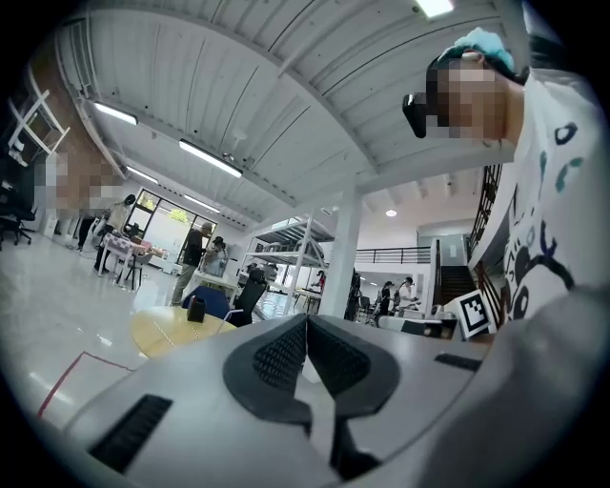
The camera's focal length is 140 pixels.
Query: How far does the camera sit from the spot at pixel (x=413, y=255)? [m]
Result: Around 6.344 metres
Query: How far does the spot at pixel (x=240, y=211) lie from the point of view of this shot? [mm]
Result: Around 4433 millimetres
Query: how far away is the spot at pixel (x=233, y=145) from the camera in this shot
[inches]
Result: Around 82.0 inches
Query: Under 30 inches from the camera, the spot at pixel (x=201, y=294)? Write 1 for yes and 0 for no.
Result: 0
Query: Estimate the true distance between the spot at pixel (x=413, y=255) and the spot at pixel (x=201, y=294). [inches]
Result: Around 326.9 inches
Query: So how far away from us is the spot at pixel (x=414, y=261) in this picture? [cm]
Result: Around 626.0 centimetres
